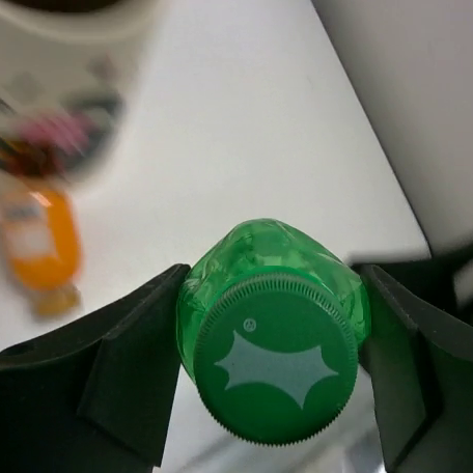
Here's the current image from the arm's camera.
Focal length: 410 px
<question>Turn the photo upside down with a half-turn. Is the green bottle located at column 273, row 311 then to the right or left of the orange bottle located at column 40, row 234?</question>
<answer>left</answer>
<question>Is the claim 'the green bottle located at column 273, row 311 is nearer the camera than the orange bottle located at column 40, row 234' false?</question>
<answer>no</answer>
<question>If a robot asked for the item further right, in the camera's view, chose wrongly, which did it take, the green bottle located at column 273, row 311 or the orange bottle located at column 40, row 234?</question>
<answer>the orange bottle</answer>
